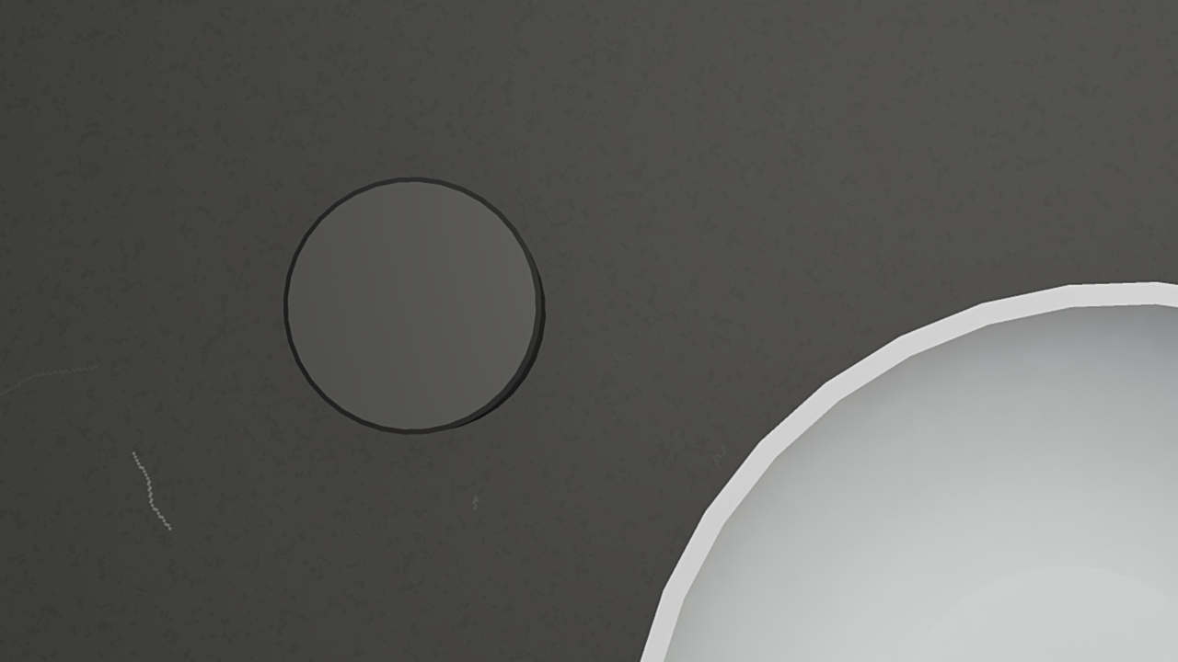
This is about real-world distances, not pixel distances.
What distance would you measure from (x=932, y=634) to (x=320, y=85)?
0.425 feet

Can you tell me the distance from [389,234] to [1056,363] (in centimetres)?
9.9

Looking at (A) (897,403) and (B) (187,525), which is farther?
(B) (187,525)

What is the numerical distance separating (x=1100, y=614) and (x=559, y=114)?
115mm

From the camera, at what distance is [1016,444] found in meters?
0.34

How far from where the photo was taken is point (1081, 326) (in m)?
0.32

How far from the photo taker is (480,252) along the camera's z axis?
324 mm

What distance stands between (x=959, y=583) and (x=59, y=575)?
0.14 meters

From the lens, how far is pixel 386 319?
324 mm

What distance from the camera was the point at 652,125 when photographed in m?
0.35

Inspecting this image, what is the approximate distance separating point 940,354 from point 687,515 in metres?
0.06

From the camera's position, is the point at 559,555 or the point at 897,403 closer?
the point at 897,403

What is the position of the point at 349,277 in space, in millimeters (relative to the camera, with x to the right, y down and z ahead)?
(-35, -8, 324)

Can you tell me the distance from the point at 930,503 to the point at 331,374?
94 mm

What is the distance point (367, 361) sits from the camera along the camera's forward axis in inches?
12.74

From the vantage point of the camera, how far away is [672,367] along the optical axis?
0.35 meters

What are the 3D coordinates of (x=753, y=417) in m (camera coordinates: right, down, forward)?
(0.026, 0.014, 0.350)

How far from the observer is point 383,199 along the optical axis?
0.32m

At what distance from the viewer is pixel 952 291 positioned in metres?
0.35

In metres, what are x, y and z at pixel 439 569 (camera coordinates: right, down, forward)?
(-0.024, 0.038, 0.350)
